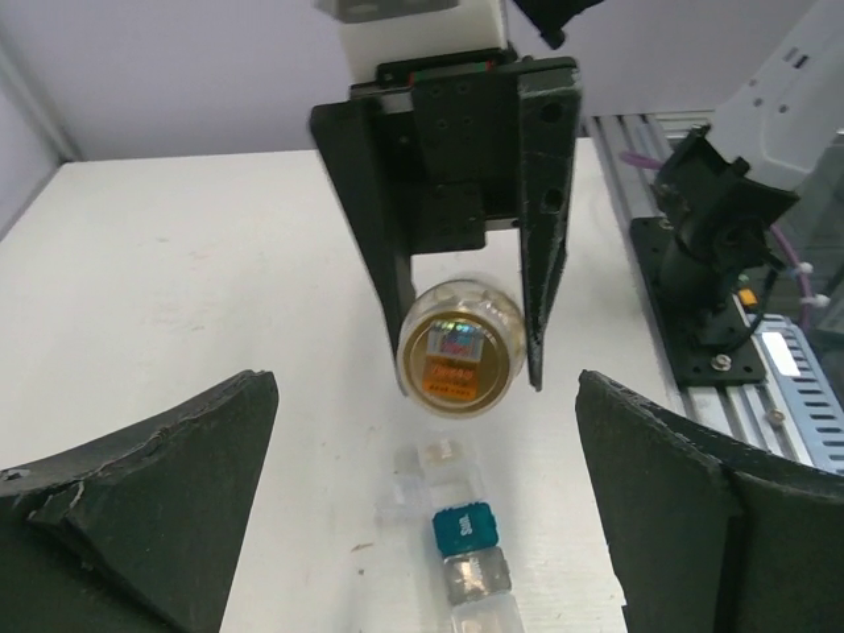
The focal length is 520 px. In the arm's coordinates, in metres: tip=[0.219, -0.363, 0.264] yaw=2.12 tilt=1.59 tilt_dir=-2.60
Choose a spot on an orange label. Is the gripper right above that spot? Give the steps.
Orange label: at (450, 379)
Where the gripper would land: (459, 585)
Gap right in the image: about 0.006 m
Gap up in the image: about 0.016 m
Image right, in the arm's axes = (cos(yaw), sin(yaw)) = (cos(2.12), sin(2.12)) = (-0.522, 0.853)
Image up, in the arm's axes = (-sin(yaw), cos(yaw)) = (-0.853, -0.522)
Move = gap right * image right + gap up * image up = 0.006 * (-0.522, 0.853) + 0.016 * (-0.853, -0.522) = (-0.017, -0.003) m
Goal = tip + move = (0.219, -0.363) + (-0.017, -0.003) = (0.202, -0.366) m
Length of the move = sqrt((-0.017)^2 + (-0.003)^2) = 0.017 m
Lined up (within 0.02 m)? 0.017 < 0.02, so yes
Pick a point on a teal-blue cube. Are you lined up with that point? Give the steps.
Teal-blue cube: at (464, 528)
Where the gripper would land: (459, 585)
Gap right in the image: about 0.005 m
Gap up in the image: about 0.035 m
Image right, in the arm's axes = (cos(yaw), sin(yaw)) = (cos(2.12), sin(2.12)) = (-0.522, 0.853)
Image up, in the arm's axes = (-sin(yaw), cos(yaw)) = (-0.853, -0.522)
Move = gap right * image right + gap up * image up = 0.005 * (-0.522, 0.853) + 0.035 * (-0.853, -0.522) = (-0.032, -0.014) m
Goal = tip + move = (0.219, -0.363) + (-0.032, -0.014) = (0.187, -0.377) m
Length of the move = sqrt((-0.032)^2 + (-0.014)^2) = 0.035 m
Lined up (within 0.02 m)? 0.035 >= 0.02, so no
